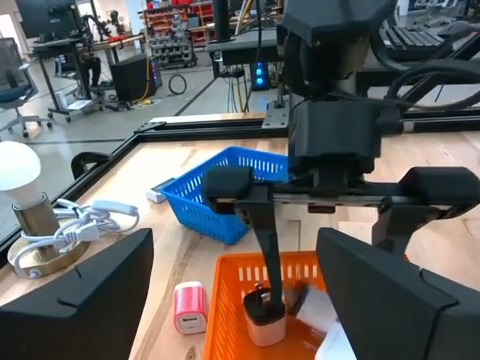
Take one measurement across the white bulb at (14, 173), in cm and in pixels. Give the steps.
Actual size ~ 5.4 cm
Edge pixels: (1, 191), (32, 151)
Apparent size = sqrt((32 - 1)**2 + (191 - 151)**2) = 51 px
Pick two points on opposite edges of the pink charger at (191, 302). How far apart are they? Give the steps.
Actual size ~ 4.4 cm
Edge pixels: (191, 281), (191, 333)
Apparent size = 333 - 281 = 52 px
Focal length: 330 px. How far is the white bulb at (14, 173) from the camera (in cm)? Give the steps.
Depth = focal length * actual size / apparent size = 330 * 5.4 / 51 = 34.9 cm
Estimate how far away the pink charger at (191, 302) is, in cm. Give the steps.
Depth = focal length * actual size / apparent size = 330 * 4.4 / 52 = 27.9 cm
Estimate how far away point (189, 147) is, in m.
0.673
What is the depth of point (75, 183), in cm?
55.4
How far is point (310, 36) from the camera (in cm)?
20.0
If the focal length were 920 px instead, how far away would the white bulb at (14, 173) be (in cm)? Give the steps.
Depth = focal length * actual size / apparent size = 920 * 5.4 / 51 = 97.4 cm
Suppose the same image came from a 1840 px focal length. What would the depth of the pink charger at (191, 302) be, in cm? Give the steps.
Depth = focal length * actual size / apparent size = 1840 * 4.4 / 52 = 155.7 cm
